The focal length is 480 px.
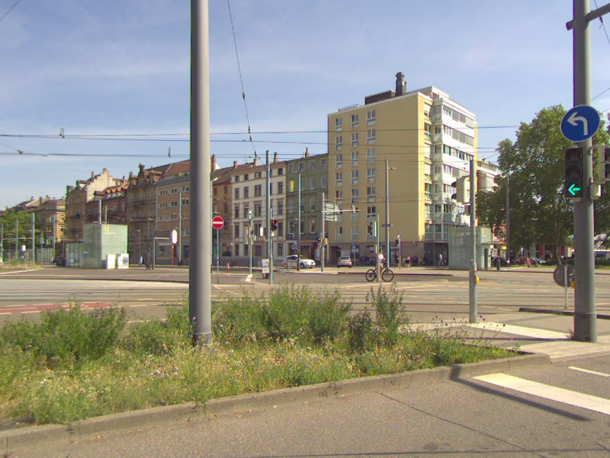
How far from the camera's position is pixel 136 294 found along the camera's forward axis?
1630cm

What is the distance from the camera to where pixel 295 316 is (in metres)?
7.60

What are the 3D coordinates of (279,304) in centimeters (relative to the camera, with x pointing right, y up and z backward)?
(-40, -112, -739)

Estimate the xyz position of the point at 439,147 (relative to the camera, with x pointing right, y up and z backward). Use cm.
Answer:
(1903, 1102, -6899)

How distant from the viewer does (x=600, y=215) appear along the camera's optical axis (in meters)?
61.4

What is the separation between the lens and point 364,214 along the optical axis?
71403mm

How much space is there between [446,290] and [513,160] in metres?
57.8

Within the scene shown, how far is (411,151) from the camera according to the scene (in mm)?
66521

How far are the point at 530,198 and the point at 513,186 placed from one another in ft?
32.2

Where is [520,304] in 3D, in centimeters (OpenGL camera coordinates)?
(578, -195, -1303)

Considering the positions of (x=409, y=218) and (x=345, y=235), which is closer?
(x=409, y=218)

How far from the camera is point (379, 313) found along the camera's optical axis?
7438mm

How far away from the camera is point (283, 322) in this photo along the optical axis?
7.47 m

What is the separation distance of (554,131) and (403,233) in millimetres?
59114

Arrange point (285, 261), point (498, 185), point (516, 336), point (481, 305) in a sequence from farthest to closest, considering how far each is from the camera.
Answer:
point (498, 185)
point (285, 261)
point (481, 305)
point (516, 336)

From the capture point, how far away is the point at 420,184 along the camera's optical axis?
67044mm

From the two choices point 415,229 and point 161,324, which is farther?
point 415,229

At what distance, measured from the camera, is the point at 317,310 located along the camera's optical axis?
288 inches

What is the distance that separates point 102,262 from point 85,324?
4318cm

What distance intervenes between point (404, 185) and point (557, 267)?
55.0 m

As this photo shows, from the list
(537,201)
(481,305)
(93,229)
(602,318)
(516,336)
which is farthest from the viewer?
(537,201)

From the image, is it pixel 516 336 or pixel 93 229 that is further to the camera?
pixel 93 229

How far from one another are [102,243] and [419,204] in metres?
41.1
